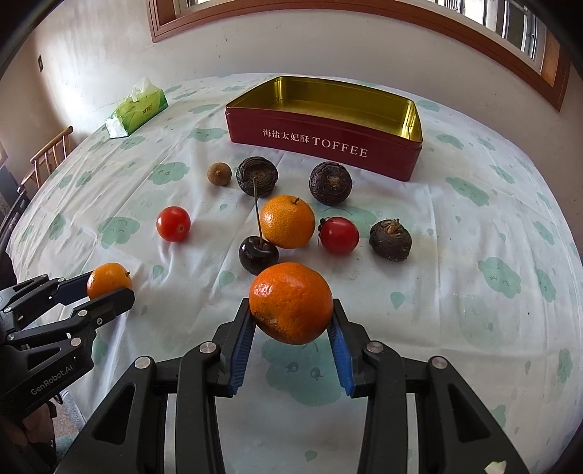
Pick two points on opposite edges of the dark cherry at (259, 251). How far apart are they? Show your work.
Physical size ≈ 2.5 cm
Edge pixels: (241, 263), (271, 244)
Size in pixels = √((271 - 241)² + (263 - 244)²) = 36 px
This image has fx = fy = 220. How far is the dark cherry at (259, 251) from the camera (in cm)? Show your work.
Depth = focal length × physical size / size in pixels = 220 × 2.5 / 36 = 15.3 cm
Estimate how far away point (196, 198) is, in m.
0.208
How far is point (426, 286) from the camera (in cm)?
15.1
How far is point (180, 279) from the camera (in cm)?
15.9
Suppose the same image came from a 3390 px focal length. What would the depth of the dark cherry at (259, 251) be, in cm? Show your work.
Depth = focal length × physical size / size in pixels = 3390 × 2.5 / 36 = 235.4 cm
